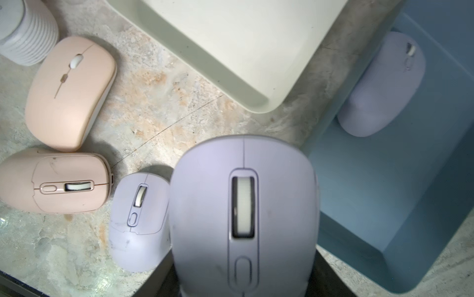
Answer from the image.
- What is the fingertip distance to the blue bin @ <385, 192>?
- Looks like 8.8 inches.
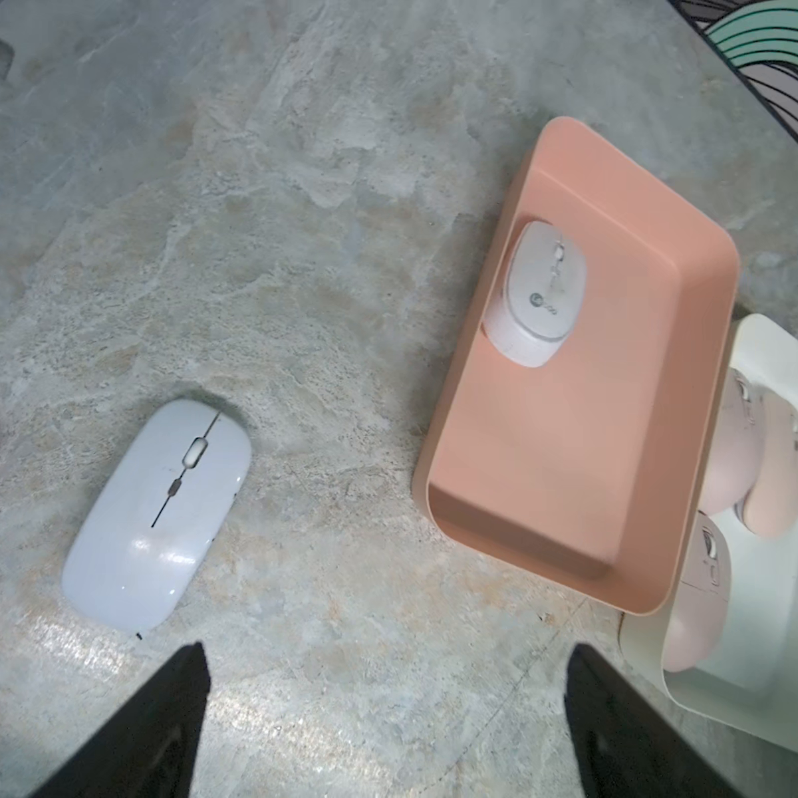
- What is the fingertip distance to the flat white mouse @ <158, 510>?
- Looks like 6.5 inches.
